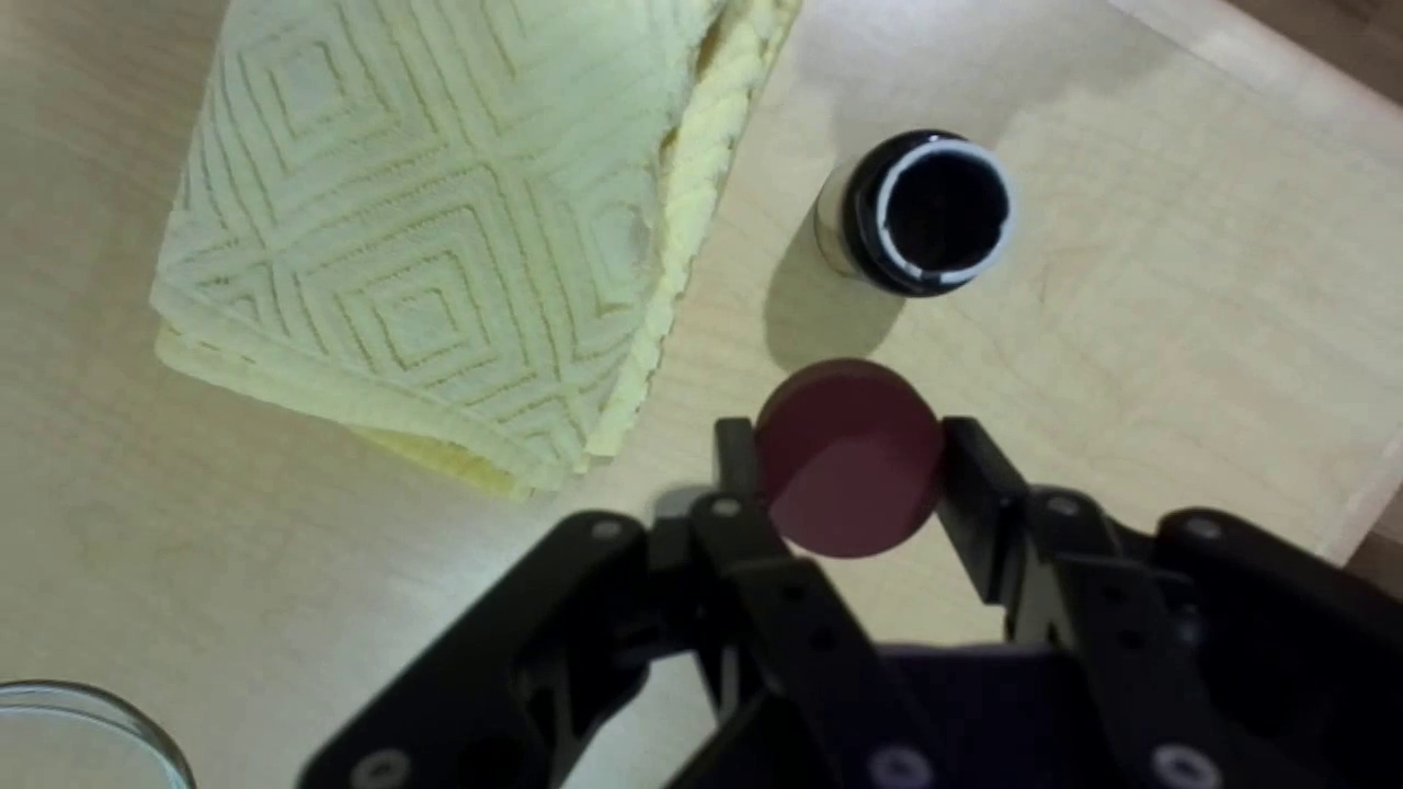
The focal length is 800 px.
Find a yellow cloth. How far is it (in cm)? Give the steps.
Position in the image: (460, 160)
Endpoints: (208, 79), (690, 261)
Size in pixels = sqrt((690 - 208)^2 + (261 - 79)^2) = 515 px
Real size: about 16.1 cm
Distance = focal length * real size / size in pixels = 800 * 16.1 / 515 = 25.0 cm
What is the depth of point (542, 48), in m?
0.24
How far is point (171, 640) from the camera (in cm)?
32.2
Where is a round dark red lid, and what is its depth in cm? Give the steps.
Position in the image: (850, 439)
Endpoints: (850, 359), (850, 557)
Size in pixels = 557 - 359 = 198 px
Real size: about 4.0 cm
Distance = focal length * real size / size in pixels = 800 * 4.0 / 198 = 16.2 cm
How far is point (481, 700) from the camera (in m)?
0.09
